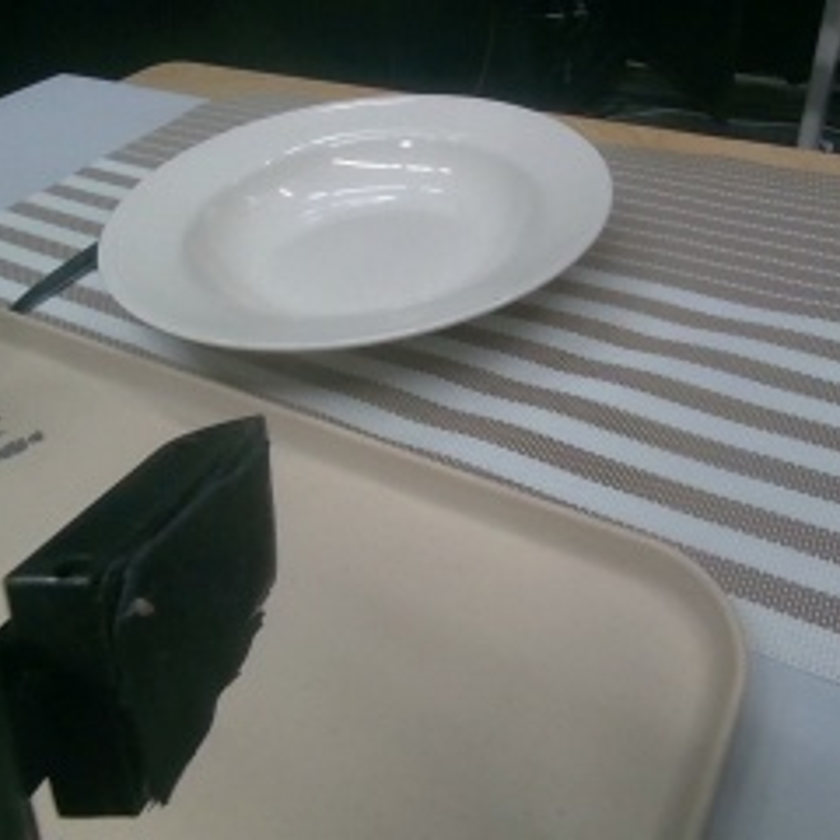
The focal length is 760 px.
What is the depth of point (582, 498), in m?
0.239
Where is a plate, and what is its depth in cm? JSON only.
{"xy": [362, 218], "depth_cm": 36.4}
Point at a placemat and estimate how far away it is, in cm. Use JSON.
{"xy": [677, 393], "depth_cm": 27.0}
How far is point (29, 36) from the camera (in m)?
0.738
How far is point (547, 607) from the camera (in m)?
0.209
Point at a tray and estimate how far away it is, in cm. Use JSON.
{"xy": [484, 691], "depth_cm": 19.3}
